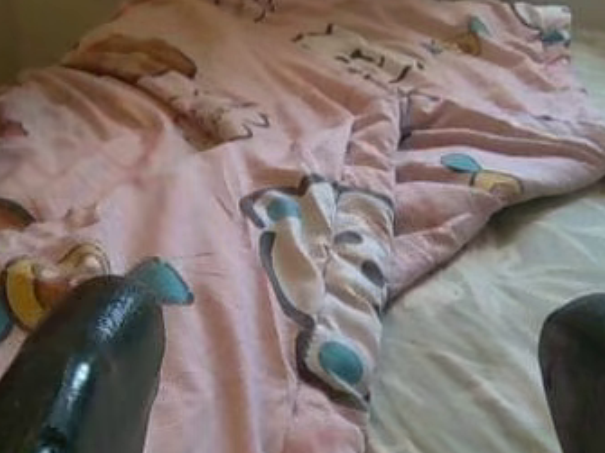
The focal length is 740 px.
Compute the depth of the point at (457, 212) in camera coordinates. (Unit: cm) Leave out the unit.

61.0

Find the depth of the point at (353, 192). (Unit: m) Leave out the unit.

0.571

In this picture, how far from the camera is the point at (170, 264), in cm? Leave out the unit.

43.5

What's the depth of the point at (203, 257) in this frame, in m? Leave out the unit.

0.450

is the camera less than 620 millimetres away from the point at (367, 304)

yes

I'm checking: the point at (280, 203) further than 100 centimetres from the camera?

no

